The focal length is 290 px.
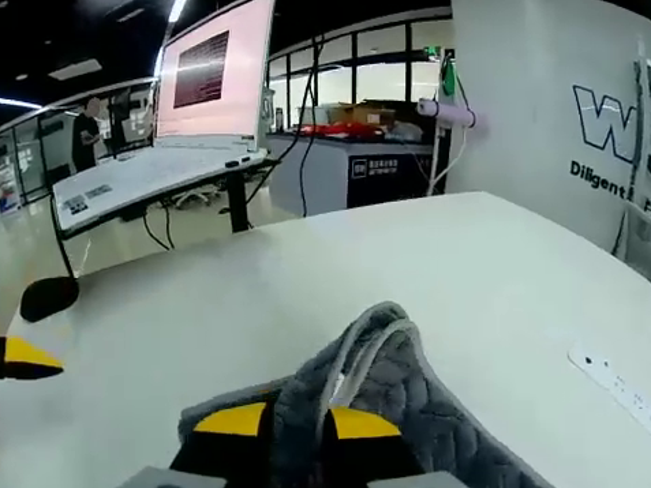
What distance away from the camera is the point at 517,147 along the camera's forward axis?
6.096 feet

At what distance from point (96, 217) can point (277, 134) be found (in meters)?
2.510

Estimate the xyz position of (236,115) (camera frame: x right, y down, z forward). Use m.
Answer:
(-0.110, -0.169, 0.330)

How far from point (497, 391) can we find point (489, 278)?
199 mm

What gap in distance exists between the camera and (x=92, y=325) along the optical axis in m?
0.225

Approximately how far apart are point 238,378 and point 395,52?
3920mm

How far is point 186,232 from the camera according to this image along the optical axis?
2.252 meters

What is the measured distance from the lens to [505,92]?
1.758 meters

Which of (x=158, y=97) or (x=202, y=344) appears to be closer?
(x=202, y=344)

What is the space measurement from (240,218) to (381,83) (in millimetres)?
3604

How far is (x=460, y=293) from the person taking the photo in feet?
1.039

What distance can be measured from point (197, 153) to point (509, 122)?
95.40 inches

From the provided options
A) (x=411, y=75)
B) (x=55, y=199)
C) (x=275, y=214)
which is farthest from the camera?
(x=411, y=75)

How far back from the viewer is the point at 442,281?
0.340 metres

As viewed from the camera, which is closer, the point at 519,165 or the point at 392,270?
the point at 392,270

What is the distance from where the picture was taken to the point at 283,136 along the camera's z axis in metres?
2.363

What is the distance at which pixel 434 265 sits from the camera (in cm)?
37.8

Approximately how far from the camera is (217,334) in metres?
0.240

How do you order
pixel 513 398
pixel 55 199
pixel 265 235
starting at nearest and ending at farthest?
pixel 513 398 → pixel 55 199 → pixel 265 235

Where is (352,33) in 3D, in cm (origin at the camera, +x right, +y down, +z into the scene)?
(47.8, -307.9, 333.0)

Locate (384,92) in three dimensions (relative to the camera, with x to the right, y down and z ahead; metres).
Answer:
(0.804, -2.005, 3.337)

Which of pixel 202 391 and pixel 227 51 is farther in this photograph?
pixel 227 51

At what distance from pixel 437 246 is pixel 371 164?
1696 mm
